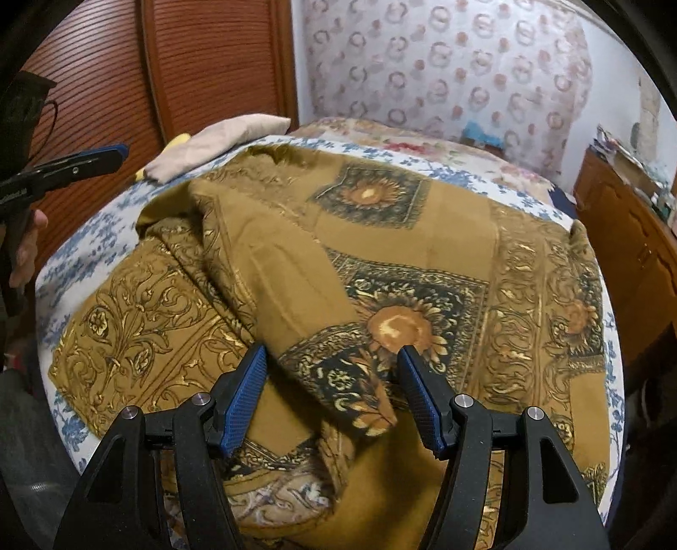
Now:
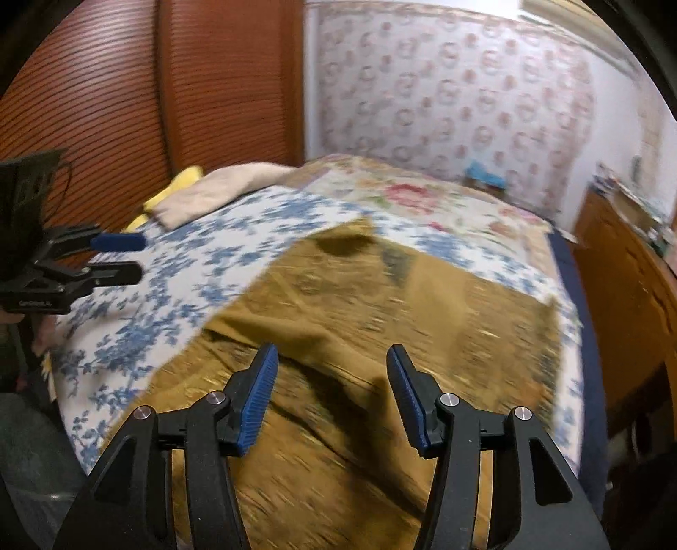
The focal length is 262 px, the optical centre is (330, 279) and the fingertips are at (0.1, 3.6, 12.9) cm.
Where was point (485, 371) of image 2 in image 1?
[528, 285]
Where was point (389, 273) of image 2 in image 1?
[404, 196]
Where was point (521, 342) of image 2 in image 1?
[559, 259]
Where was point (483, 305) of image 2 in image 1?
[510, 225]
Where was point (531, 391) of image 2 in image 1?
[580, 312]
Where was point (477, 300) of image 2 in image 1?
[502, 220]
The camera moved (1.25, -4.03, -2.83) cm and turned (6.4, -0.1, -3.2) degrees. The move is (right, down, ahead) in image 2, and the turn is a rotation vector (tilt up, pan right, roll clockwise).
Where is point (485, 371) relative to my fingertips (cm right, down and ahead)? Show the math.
Same point in image 1: (528, 285)
Lens distortion: too large to triangulate
Estimated depth ≈ 15.8 cm
Right of the camera ≈ 11.3 cm
Down from the camera ≈ 6.7 cm
Offset = (right, down, depth) - fingertips = (11.3, 6.7, 15.8) - (0.1, 3.6, 12.9) = (11.2, 3.1, 2.9) cm
Between the fingers? no
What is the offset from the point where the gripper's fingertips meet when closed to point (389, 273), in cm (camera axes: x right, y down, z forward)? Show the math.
Same point in image 1: (404, 196)
Lens distortion: too large to triangulate
Estimated depth ≈ 25.6 cm
Right of the camera = (x - centre x) · depth / focal length = (389 - 330) · 25.6 / 262 = 5.8 cm
Down from the camera = (y - centre y) · depth / focal length = (273 - 279) · 25.6 / 262 = -0.6 cm
Offset = (right, down, depth) - fingertips = (5.8, -0.6, 25.6) - (0.1, 3.6, 12.9) = (5.7, -4.2, 12.7) cm
Between the fingers? no
